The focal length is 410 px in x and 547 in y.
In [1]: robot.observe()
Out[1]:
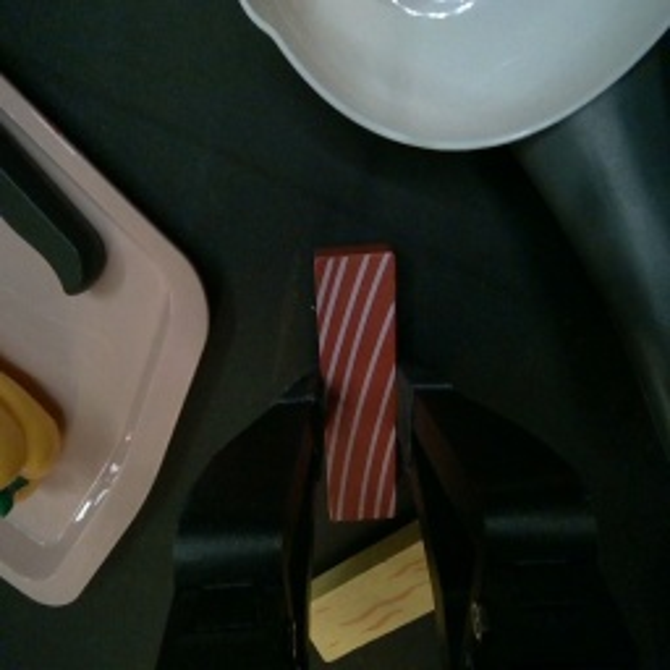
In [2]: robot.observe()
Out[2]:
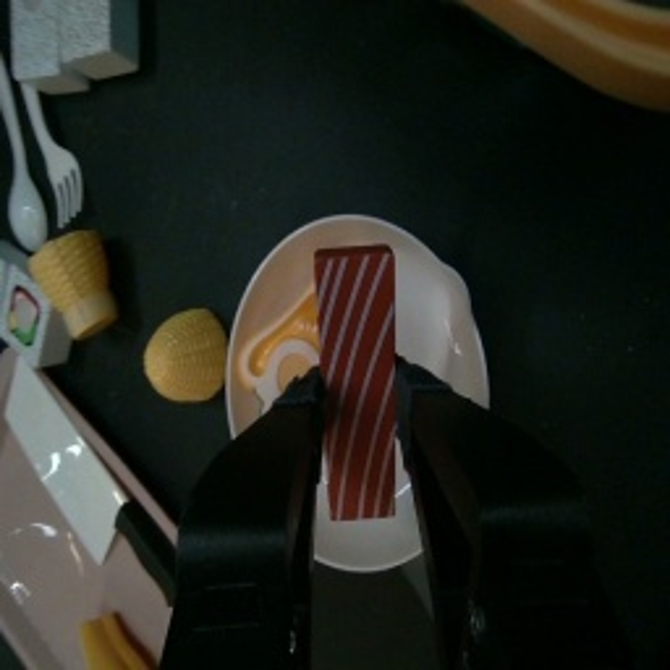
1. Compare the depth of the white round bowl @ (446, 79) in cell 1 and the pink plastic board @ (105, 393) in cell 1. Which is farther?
the pink plastic board
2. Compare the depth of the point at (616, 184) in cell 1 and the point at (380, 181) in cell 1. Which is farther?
the point at (380, 181) in cell 1
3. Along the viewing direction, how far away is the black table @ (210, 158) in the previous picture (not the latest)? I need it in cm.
roughly 14.4cm
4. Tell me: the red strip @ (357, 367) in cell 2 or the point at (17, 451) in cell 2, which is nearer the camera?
the red strip @ (357, 367) in cell 2
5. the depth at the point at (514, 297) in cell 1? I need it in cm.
roughly 14.2cm
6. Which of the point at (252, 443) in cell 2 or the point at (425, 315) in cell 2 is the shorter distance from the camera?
the point at (252, 443) in cell 2
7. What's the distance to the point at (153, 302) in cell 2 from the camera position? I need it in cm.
roughly 26.5cm
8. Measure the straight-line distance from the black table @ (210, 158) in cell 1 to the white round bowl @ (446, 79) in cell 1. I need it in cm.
roughly 8.1cm
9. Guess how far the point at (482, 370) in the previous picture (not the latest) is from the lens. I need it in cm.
roughly 15.0cm
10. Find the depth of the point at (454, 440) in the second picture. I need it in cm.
roughly 9.0cm
